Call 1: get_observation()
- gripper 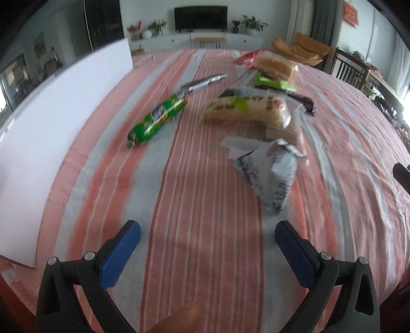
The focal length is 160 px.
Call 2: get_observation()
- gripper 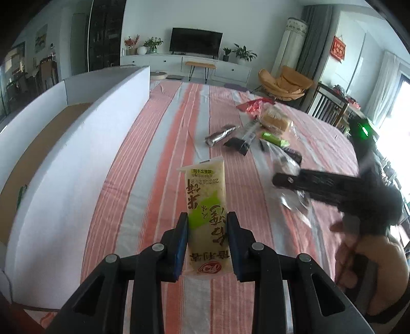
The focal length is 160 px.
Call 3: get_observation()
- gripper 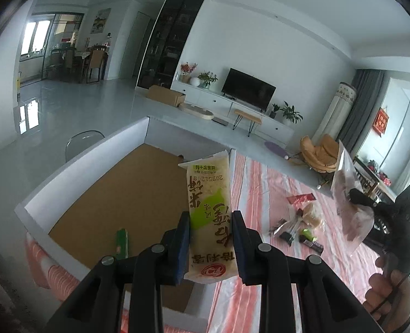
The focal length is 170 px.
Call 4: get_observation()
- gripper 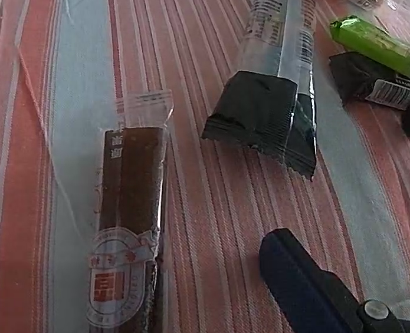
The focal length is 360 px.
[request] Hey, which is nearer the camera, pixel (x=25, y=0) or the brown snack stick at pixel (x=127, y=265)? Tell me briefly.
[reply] The closer one is the brown snack stick at pixel (x=127, y=265).
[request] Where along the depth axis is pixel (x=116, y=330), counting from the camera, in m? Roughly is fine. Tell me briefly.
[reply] Looks like 0.09 m.
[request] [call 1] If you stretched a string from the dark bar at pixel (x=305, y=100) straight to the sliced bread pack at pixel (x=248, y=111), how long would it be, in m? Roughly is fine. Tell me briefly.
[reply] About 0.14 m, straight-line.
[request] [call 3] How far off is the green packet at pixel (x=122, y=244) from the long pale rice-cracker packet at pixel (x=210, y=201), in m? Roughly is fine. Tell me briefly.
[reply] I get 0.22 m.
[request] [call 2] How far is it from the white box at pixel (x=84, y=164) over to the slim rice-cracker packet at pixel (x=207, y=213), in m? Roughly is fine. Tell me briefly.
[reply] I get 0.14 m.
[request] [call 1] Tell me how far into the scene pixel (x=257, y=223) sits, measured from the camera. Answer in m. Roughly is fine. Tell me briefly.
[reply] Maybe 0.11 m.
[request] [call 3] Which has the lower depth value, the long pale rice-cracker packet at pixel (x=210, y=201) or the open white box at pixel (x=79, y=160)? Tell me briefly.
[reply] Looks like the long pale rice-cracker packet.
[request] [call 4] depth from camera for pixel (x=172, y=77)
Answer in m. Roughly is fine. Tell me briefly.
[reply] Estimated at 0.15 m.
